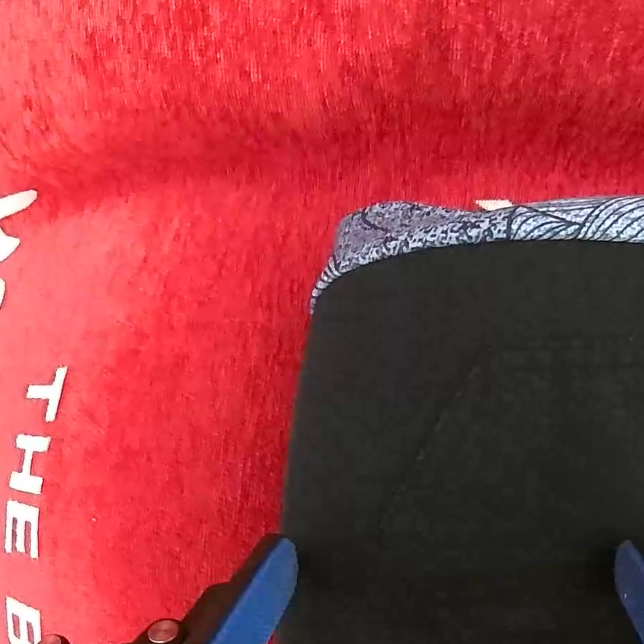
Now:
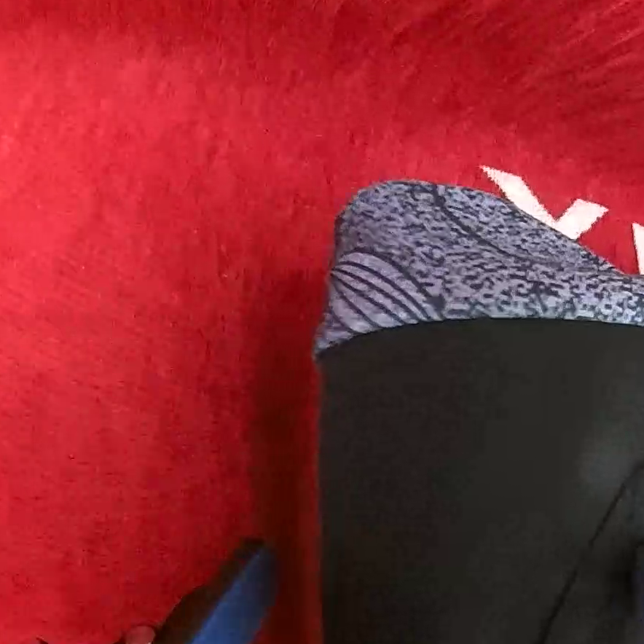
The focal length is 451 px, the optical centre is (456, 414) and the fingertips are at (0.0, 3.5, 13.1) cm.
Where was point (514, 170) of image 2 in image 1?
[503, 195]
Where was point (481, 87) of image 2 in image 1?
[454, 141]
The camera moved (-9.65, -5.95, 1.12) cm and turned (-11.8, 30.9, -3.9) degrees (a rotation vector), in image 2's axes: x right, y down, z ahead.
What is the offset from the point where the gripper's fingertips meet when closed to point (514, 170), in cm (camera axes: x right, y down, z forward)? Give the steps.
In image 1: (503, 195)
Lens distortion: significant, but it mostly cancels in the depth
With the camera's turn undone = (503, 195) rotated by (11.8, -30.9, 3.9) degrees = (257, 30)
Parallax in x = 257 − 514 = -257 px
Pixels from centre = 257 − 456 = -199 px
Depth = (focal length × move right − pixels from centre × move ahead) ÷ parallax = (451 × (-9.65) − (-199) × 1.12) ÷ (-257) = (-4352.15 − (-222.88)) ÷ (-257) = -4129.27 ÷ (-257) = 16.1 cm
Right of the camera ≈ 2.4 cm
Down from the camera ≈ -9.8 cm
From the fingertips = (right, down, depth) − fingertips = (2.4, -9.8, 16.1) − (0.0, 3.5, 13.1) = (2.4, -13.3, 3.0) cm
If I closed now, would that point be between the fingertips? no
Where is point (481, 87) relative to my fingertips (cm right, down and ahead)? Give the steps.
In image 1: (454, 141)
Lens distortion: significant, but it mostly cancels in the depth
With the camera's turn undone = (454, 141) rotated by (11.8, -30.9, 3.9) degrees = (187, -84)
Parallax in x = 187 − 481 = -294 px
Pixels from centre = 187 − 456 = -269 px
Depth = (focal length × move right − pixels from centre × move ahead) ÷ parallax = (451 × (-9.65) − (-269) × 1.12) ÷ (-294) = (-4352.15 − (-301.28)) ÷ (-294) = -4050.87 ÷ (-294) = 13.8 cm
Right of the camera ≈ 1.0 cm
Down from the camera ≈ -12.4 cm
From the fingertips = (right, down, depth) − fingertips = (1.0, -12.4, 13.8) − (0.0, 3.5, 13.1) = (1.0, -15.9, 0.7) cm
If I closed now, would that point be between the fingertips? no
